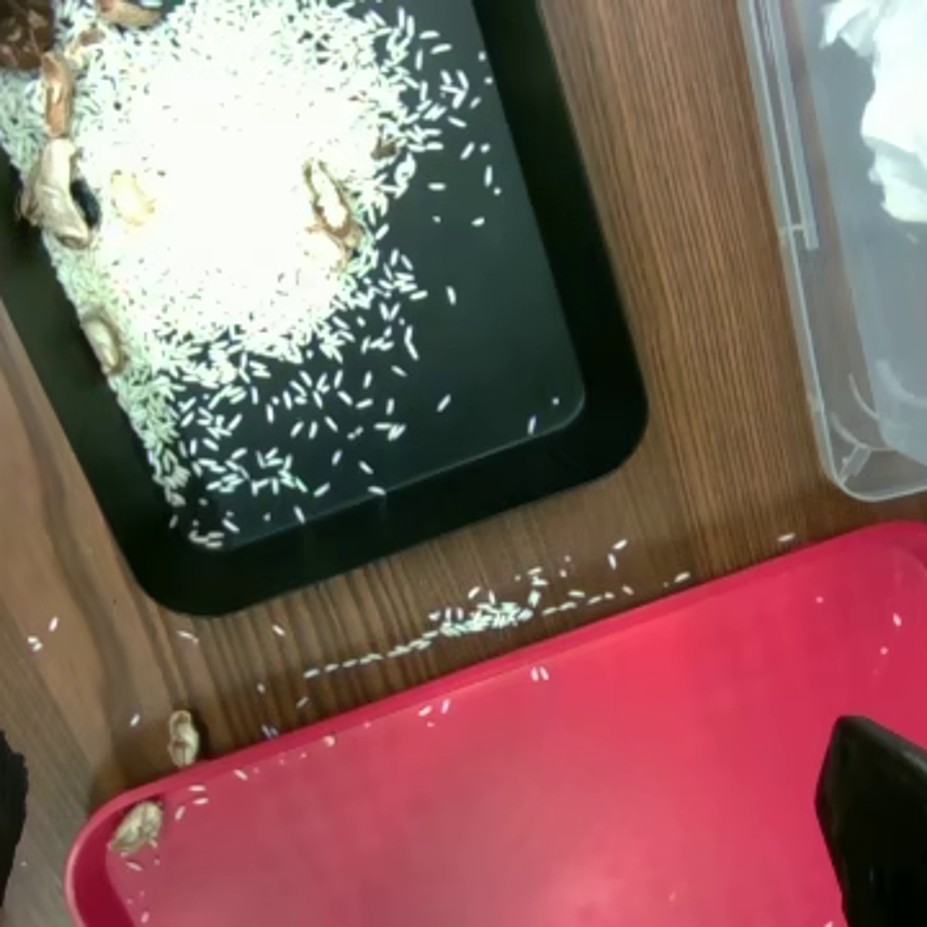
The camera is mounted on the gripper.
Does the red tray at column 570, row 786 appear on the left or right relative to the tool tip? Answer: right
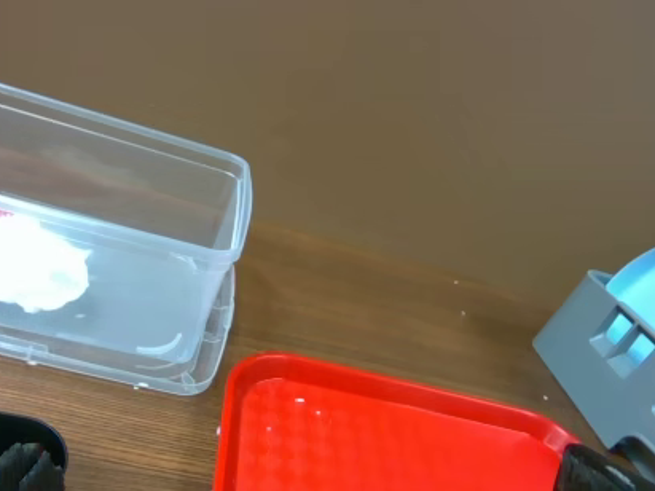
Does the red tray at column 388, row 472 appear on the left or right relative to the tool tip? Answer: right
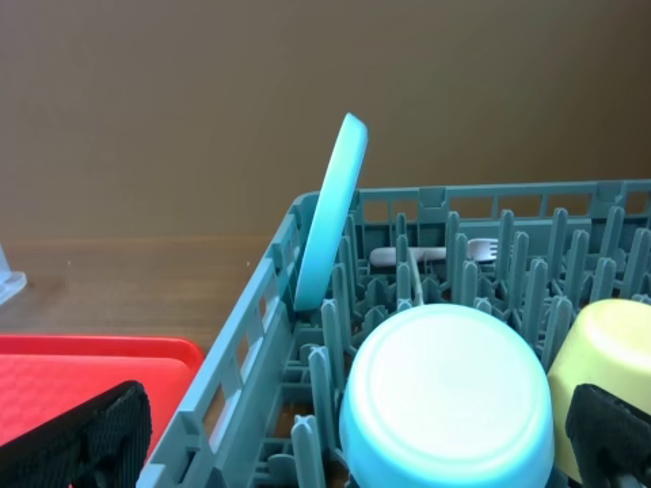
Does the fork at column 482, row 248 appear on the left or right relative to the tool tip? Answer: right
